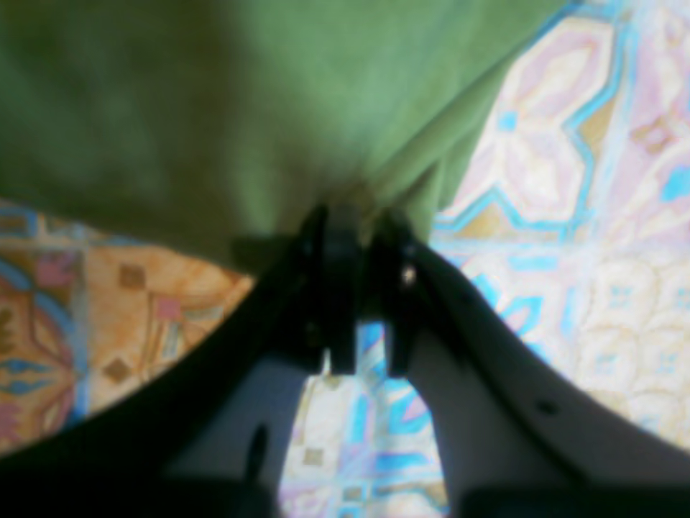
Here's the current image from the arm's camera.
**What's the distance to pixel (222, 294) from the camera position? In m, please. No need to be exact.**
0.13

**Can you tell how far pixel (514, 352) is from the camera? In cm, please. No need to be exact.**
7

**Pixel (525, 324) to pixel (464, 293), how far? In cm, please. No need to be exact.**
8

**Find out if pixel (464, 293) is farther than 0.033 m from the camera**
Yep.

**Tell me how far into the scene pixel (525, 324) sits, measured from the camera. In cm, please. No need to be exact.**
15

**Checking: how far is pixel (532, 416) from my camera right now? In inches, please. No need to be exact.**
2

